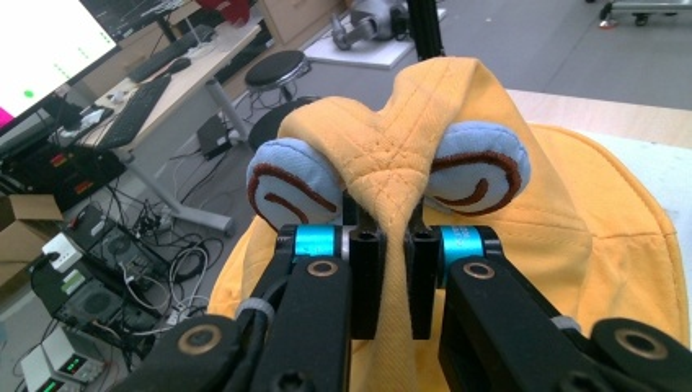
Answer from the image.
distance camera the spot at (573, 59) The depth is 1.68 m.
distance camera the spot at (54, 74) The depth is 1.21 m.
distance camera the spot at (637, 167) The depth is 0.51 m.
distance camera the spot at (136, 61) The depth is 1.92 m.
